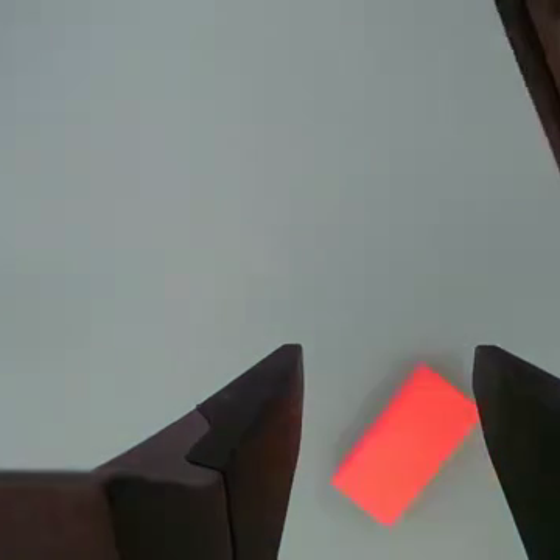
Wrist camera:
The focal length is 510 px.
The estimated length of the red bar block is 3 in.
